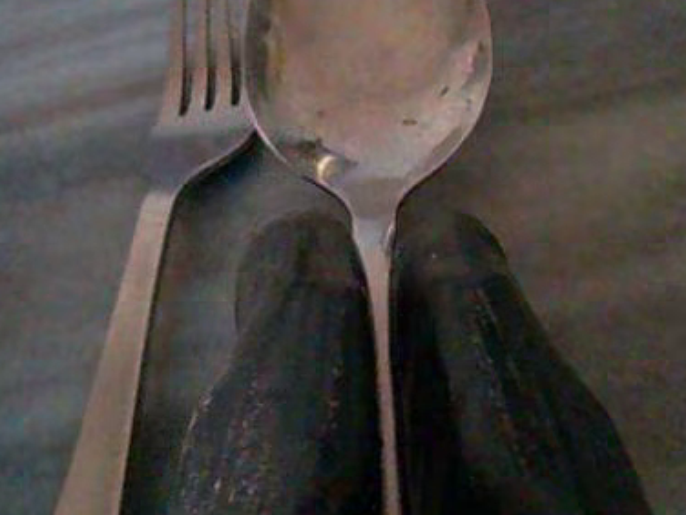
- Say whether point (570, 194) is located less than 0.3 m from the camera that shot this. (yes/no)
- Yes.
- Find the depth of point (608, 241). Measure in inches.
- Estimated at 4 in.
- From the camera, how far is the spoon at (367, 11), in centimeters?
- 12 cm from the camera.
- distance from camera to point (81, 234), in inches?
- I'd estimate 5 in.
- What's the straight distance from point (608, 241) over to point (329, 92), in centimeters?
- It comes to 5 cm.
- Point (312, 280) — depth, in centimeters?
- About 8 cm from the camera.
